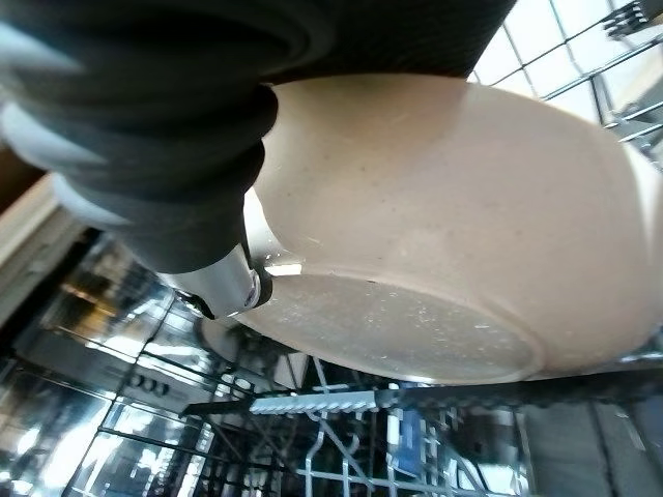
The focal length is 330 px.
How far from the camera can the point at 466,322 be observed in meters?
0.104

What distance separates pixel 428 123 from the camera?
2.77 inches

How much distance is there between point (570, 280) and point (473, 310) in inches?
0.97

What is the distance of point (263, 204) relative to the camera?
0.302 feet

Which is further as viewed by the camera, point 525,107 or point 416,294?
point 416,294

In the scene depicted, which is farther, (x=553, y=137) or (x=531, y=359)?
(x=531, y=359)

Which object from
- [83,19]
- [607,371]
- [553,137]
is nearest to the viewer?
[83,19]

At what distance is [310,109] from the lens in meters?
0.074

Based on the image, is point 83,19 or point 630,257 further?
point 630,257

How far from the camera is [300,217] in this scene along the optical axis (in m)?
0.089

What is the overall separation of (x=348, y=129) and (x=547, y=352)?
99mm

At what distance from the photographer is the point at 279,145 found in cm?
8.0

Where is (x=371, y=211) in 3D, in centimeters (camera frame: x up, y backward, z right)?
(1.3, -8.2, 1.4)

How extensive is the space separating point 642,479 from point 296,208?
0.194 meters

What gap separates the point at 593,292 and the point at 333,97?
0.282 ft

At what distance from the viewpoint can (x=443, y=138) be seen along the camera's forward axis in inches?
2.80

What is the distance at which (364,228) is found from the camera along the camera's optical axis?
0.278 feet

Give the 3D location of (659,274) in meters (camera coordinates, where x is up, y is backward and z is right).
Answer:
(-0.003, -0.083, 0.089)

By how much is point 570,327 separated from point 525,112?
0.230 ft

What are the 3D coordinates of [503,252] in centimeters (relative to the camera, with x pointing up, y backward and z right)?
(0.3, -8.3, 4.8)

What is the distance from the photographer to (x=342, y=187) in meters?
0.080

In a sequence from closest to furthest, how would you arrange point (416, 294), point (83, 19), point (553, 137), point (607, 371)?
point (83, 19) → point (553, 137) → point (416, 294) → point (607, 371)

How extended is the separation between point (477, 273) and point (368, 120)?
0.161ft
